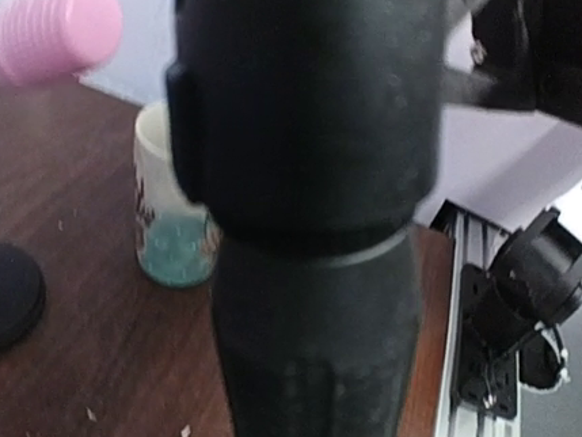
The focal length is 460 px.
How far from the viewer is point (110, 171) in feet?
1.578

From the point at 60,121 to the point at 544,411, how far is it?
0.648m

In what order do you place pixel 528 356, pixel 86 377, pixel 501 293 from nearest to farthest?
pixel 86 377 → pixel 501 293 → pixel 528 356

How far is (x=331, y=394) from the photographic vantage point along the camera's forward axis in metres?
0.047

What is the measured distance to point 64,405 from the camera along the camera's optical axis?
27.9cm

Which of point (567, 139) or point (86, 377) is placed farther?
point (567, 139)

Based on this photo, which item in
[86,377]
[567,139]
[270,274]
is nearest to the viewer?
[270,274]

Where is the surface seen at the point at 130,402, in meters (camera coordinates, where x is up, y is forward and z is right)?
(-0.131, 0.297, -0.116)

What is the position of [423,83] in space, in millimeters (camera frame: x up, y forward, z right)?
(12, 38, 12)

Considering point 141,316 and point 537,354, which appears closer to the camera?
point 141,316

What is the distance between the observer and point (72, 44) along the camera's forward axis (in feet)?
0.472

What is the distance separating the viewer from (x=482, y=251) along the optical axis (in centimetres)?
55.5

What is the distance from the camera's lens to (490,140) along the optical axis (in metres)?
0.544

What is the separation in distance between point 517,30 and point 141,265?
35.1cm

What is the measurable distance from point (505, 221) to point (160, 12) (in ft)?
1.880

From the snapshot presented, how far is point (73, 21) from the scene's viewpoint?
141 mm

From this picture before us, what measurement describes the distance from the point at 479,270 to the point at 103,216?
1.388ft

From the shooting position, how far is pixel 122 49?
2.111ft

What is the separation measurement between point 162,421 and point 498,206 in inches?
20.02

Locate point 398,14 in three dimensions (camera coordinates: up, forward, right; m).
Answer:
(0.017, 0.034, 0.009)

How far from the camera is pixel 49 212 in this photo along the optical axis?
41.1 cm

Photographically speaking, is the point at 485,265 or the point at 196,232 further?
the point at 485,265

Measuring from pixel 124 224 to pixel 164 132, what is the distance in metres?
0.120
